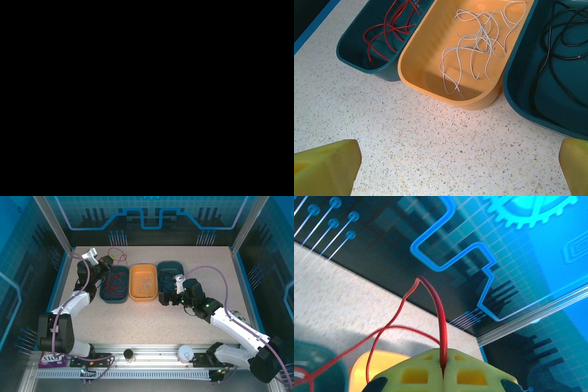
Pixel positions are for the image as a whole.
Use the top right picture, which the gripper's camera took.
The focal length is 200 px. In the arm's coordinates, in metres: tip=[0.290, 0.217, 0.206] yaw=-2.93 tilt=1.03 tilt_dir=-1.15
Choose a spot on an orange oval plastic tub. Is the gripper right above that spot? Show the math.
Orange oval plastic tub: at (414, 78)
Where the gripper would land: (507, 176)
Error right in the picture ≈ -0.129 m
Error up in the picture ≈ 0.148 m
Picture right, in the arm's axes = (cos(yaw), sin(yaw)) = (cos(-2.93), sin(-2.93)) = (-0.978, -0.210)
Picture up, in the arm's axes = (-sin(yaw), cos(yaw)) = (0.210, -0.978)
Move = error right · picture right + error up · picture up = -0.129 · (-0.978, -0.210) + 0.148 · (0.210, -0.978) = (0.157, -0.118) m
Target = tip + move = (0.290, 0.217) + (0.157, -0.118) = (0.447, 0.099) m
Distance to move = √(0.157² + (-0.118)²) = 0.196 m
Lined up (within 0.02 m)? 0.196 ≥ 0.02, so no
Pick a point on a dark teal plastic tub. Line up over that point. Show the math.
Dark teal plastic tub: at (358, 61)
Where the gripper would land: (507, 176)
Error right in the picture ≈ -0.272 m
Error up in the picture ≈ 0.218 m
Picture right, in the arm's axes = (cos(yaw), sin(yaw)) = (cos(-2.93), sin(-2.93)) = (-0.978, -0.210)
Picture up, in the arm's axes = (-sin(yaw), cos(yaw)) = (0.210, -0.978)
Move = error right · picture right + error up · picture up = -0.272 · (-0.978, -0.210) + 0.218 · (0.210, -0.978) = (0.312, -0.156) m
Target = tip + move = (0.290, 0.217) + (0.312, -0.156) = (0.602, 0.061) m
Distance to move = √(0.312² + (-0.156)²) = 0.349 m
Lined up before the move (within 0.02 m)? 0.349 ≥ 0.02, so no
